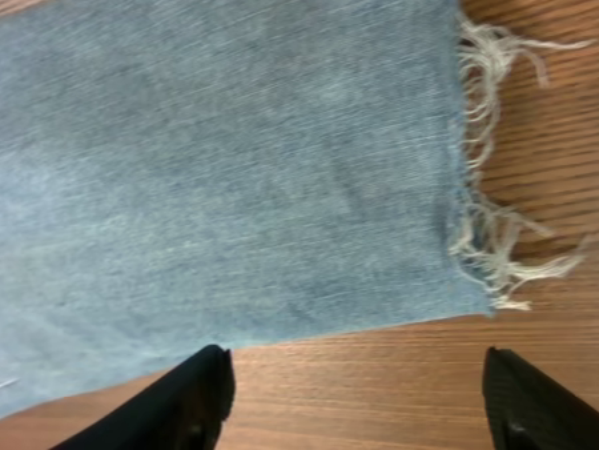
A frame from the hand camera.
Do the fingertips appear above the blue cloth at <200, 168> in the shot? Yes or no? no
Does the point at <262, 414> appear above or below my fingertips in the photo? below
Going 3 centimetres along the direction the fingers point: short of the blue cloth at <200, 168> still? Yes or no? yes
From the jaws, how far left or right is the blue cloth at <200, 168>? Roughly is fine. left: 2 inches
